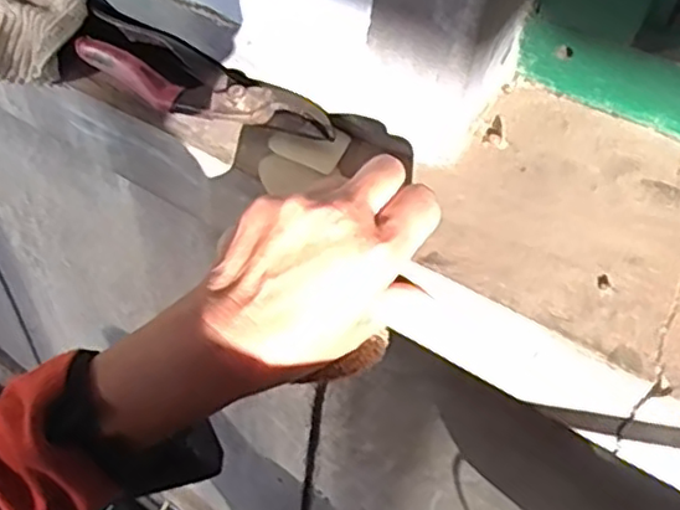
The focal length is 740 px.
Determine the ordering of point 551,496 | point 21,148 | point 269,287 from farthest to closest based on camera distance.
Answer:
point 21,148 → point 551,496 → point 269,287

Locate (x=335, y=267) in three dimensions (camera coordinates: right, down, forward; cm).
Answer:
(-0.3, 0.5, 34.1)

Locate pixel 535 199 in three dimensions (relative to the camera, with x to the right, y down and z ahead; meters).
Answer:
(0.101, -0.030, 0.412)

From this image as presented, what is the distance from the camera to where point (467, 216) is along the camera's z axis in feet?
1.32

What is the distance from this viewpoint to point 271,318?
0.33m

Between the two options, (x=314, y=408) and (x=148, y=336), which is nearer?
(x=148, y=336)

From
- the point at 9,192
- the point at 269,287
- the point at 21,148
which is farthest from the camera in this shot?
the point at 9,192

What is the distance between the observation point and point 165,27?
46.0 cm

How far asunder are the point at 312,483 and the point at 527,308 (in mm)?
526

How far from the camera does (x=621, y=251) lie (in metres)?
0.39

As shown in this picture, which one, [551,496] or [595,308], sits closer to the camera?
[595,308]

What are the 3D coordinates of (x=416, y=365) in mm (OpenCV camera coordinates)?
(52, 79, 550)

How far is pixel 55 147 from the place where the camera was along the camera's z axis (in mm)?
629

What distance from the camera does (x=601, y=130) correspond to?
1.425ft

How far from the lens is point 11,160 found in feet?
2.31

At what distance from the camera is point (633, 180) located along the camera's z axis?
0.42 meters

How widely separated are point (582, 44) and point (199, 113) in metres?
0.22

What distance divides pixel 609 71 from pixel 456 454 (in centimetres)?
31.6

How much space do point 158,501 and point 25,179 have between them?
2.286 feet

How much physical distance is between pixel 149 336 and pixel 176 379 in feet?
0.09

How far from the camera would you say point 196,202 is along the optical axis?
45.8cm

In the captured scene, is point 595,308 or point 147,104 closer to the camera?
point 595,308

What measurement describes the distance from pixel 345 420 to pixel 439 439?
99mm
